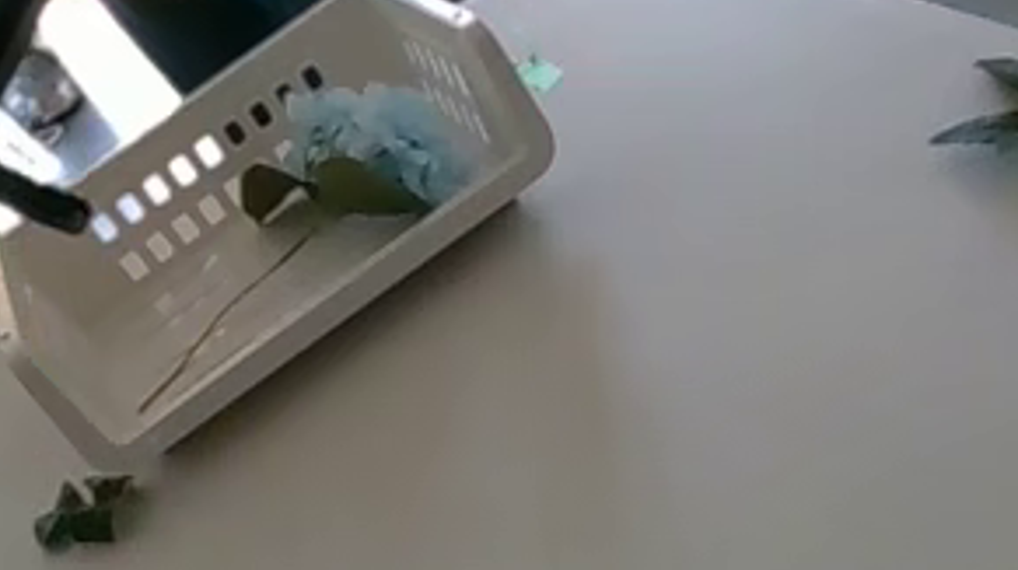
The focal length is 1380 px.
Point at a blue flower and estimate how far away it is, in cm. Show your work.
Location: (407, 141)
Edge pixels: (292, 120), (466, 156)
Size in pixels = sqrt((466 - 292)^2 + (156 - 120)^2) = 178 px
Physical size: about 13.0 cm
Distance from the camera = focal length * physical size / size in pixels = 1380 * 13.0 / 178 = 100.8 cm
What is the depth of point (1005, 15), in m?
2.152
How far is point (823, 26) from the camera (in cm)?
89.2
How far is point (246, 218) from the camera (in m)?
1.075
